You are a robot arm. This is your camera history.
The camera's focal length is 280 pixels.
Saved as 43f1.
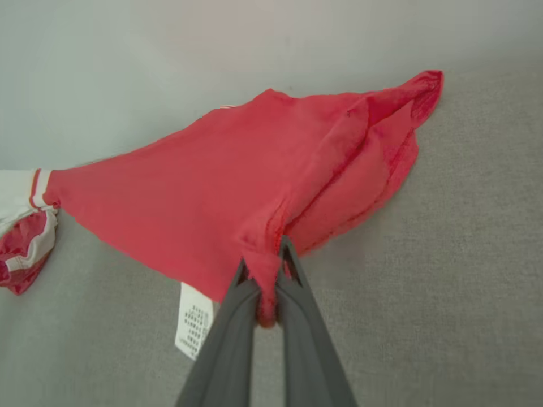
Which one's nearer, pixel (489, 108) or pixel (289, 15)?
pixel (489, 108)

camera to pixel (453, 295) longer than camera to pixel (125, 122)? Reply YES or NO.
NO

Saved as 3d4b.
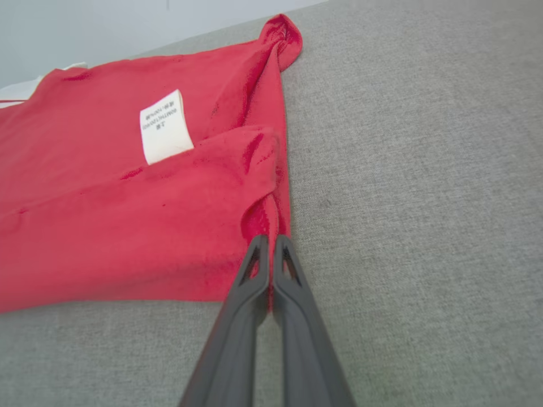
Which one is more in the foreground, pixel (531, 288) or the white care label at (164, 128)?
pixel (531, 288)

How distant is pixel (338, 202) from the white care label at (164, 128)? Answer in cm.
roughly 12.6 cm

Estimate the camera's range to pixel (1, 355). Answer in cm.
roughly 13.2 cm

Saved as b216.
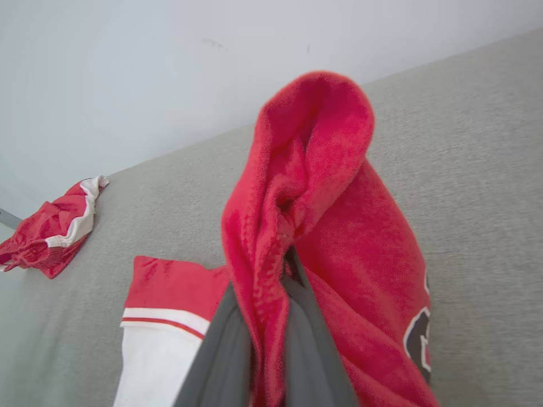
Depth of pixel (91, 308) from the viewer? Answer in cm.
roughly 31.8 cm

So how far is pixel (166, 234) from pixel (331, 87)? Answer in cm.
roughly 28.7 cm

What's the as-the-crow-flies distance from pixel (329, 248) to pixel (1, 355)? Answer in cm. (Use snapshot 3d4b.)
roughly 17.6 cm

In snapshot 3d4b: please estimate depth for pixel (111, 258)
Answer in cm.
roughly 13.7 cm

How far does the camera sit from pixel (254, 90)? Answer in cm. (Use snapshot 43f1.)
roughly 54.0 cm

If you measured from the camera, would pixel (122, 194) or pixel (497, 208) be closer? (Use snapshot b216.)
pixel (497, 208)

